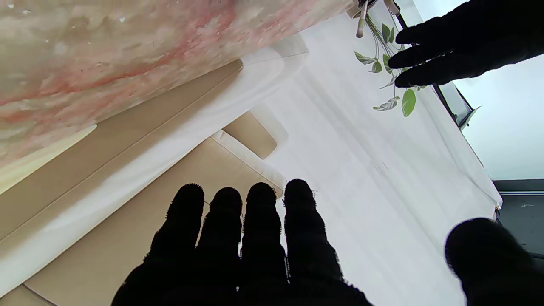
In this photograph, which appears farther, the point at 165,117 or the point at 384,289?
the point at 384,289

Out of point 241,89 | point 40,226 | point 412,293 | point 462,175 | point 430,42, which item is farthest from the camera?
point 462,175

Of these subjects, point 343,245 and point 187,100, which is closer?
point 187,100

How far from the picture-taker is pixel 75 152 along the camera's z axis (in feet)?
1.349

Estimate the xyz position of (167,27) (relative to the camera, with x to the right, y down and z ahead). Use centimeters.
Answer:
(-12.7, -16.4, 30.4)

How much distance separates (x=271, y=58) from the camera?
26.42 inches

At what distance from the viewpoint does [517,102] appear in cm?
160.5

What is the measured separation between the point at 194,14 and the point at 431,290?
3.337ft

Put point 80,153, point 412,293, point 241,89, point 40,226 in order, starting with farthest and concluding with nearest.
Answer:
1. point 412,293
2. point 241,89
3. point 80,153
4. point 40,226

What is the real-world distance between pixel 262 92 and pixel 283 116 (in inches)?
3.54

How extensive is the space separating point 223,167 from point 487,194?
1.300m

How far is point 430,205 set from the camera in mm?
882

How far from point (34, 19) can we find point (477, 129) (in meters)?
2.554

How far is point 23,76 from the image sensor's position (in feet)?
0.780

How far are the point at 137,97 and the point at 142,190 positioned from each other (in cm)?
18.0

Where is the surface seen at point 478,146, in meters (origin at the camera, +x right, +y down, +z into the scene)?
(1.810, -0.044, 1.936)

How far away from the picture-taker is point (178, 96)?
1.704 ft

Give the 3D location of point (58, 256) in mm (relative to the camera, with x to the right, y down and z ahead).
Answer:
(-331, 167, 366)

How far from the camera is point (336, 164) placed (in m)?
0.719

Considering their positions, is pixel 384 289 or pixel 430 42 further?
pixel 384 289

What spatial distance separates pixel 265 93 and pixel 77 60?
432 mm

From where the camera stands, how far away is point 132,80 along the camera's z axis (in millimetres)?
381

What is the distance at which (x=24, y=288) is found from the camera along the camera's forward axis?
0.339m
